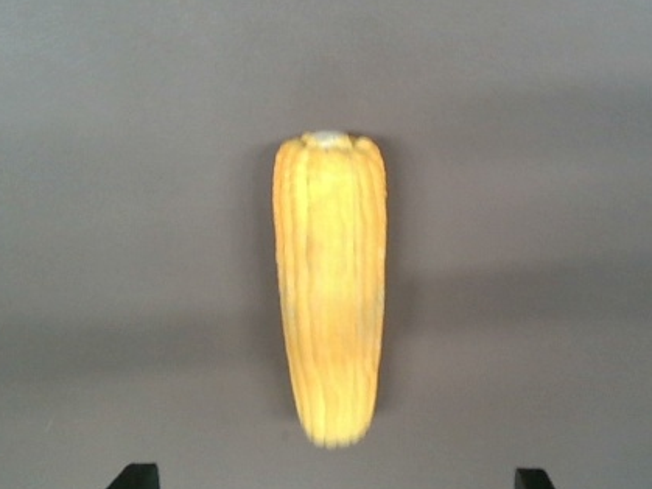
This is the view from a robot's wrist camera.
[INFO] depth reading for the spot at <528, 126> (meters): 0.28
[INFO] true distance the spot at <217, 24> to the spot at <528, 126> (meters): 0.15
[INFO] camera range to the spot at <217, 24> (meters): 0.28
